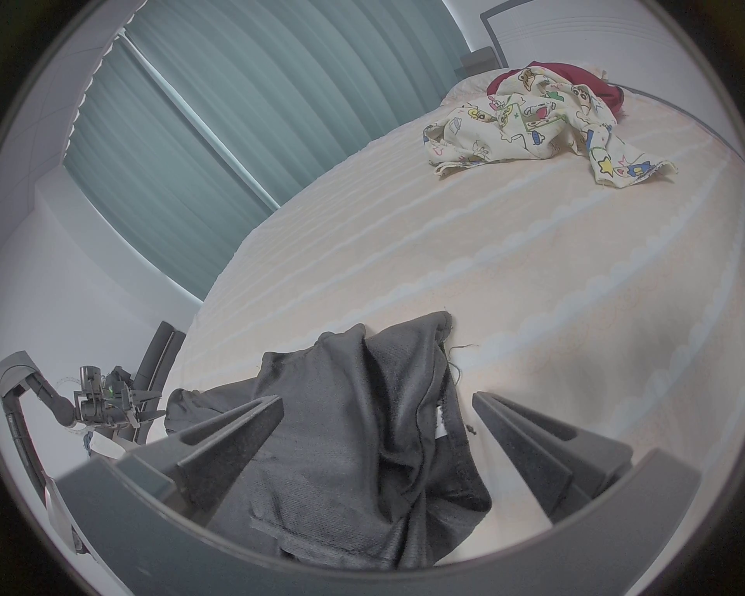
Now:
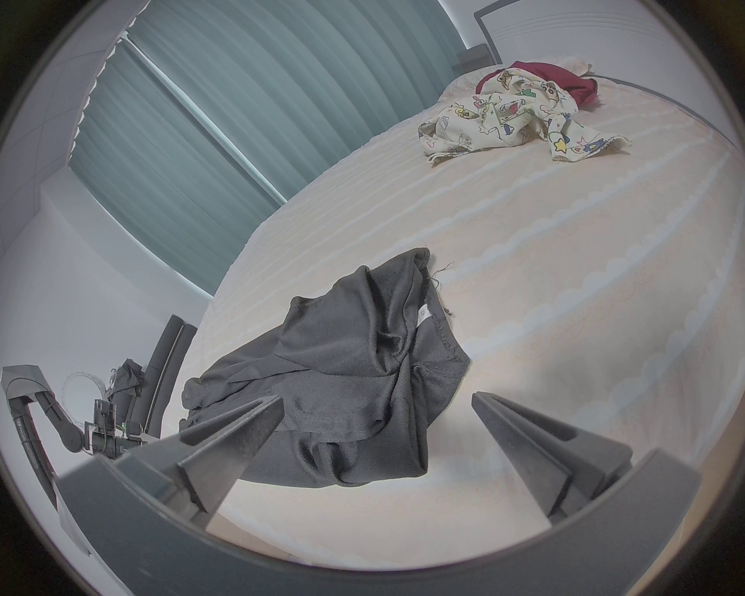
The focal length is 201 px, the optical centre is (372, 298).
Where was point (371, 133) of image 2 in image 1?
[369, 138]
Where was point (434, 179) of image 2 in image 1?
[443, 196]
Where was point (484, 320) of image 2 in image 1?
hidden
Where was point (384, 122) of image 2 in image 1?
[384, 128]
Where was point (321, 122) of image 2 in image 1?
[318, 125]
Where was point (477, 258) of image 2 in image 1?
[511, 334]
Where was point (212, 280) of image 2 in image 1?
[203, 286]
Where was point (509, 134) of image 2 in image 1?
[538, 144]
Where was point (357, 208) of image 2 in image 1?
[349, 227]
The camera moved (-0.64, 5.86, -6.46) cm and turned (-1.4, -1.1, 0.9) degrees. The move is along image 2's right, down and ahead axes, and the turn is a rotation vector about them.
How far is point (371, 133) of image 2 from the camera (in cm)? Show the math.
Match in image 1: (369, 138)
Lens distortion: too large to triangulate
Depth: about 118.6 cm
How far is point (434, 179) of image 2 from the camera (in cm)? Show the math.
Match in image 1: (443, 196)
Lens distortion: too large to triangulate
Depth: about 31.1 cm
